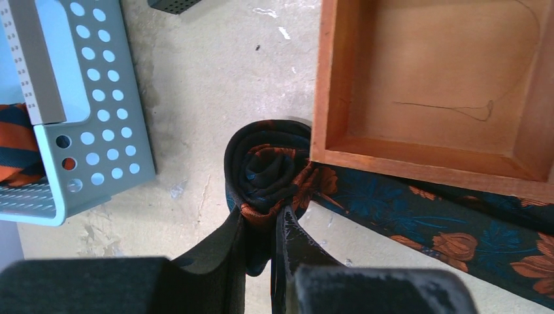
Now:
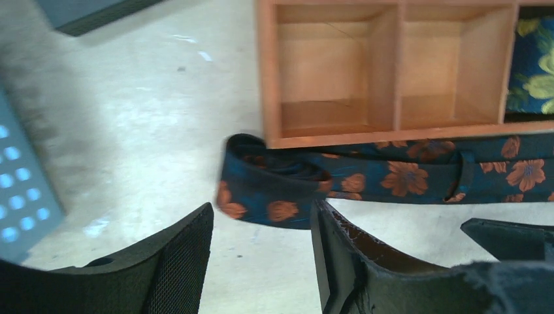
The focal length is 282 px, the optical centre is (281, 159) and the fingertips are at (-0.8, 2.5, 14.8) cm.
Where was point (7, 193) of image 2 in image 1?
[106, 144]
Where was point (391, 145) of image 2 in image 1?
[549, 206]
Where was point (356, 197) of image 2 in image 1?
[459, 265]
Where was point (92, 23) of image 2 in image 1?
out of view
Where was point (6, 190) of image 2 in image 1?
[106, 142]
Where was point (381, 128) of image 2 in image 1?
[526, 171]
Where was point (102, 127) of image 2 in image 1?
[188, 101]
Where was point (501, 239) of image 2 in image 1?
out of view
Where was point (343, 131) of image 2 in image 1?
[435, 160]
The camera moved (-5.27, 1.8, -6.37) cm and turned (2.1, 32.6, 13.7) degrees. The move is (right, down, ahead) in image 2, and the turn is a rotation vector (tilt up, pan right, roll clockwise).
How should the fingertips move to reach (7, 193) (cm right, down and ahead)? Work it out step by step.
In image 1: (106, 144)
Lens distortion: small
Without the rotation = (106, 144) rotated by (-2.1, -32.6, -13.7) degrees = (-301, 260)
Parallax in x = -301 - 7 = -308 px
Pixels from centre = -301 - 281 = -582 px
Depth = (focal length · move right - pixels from centre · move ahead) / parallax = (282 · (-5.27) - (-582) · (-6.37)) / (-308) = (-1486.14 - 3707.34) / (-308) = -5193.48 / (-308) = 16.9 cm
Right of the camera ≈ -16.6 cm
Down from the camera ≈ 2.0 cm
Offset = (right, down, depth) - fingertips = (-16.6, 2.0, 16.9) - (-0.8, 2.5, 14.8) = (-15.8, -0.5, 2.1) cm
Between the fingers? no
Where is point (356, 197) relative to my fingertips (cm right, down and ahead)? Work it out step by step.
In image 1: (459, 265)
Lens distortion: small
Without the rotation = (459, 265) rotated by (-2.1, -32.6, -13.7) degrees = (298, 237)
Parallax in x = 298 - 356 = -58 px
Pixels from centre = 298 - 281 = 17 px
Depth = (focal length · move right - pixels from centre · move ahead) / parallax = (282 · (-5.27) - 17 · (-6.37)) / (-58) = (-1486.14 - (-108.29)) / (-58) = -1377.85 / (-58) = 23.8 cm
Right of the camera = (x - centre x) · depth / focal length = (356 - 281) · 23.8 / 282 = 6.3 cm
Down from the camera = (y - centre y) · depth / focal length = (197 - 159) · 23.8 / 282 = 3.2 cm
Offset = (right, down, depth) - fingertips = (6.3, 3.2, 23.8) - (-0.8, 2.5, 14.8) = (7.1, 0.7, 9.0) cm
Between the fingers? no
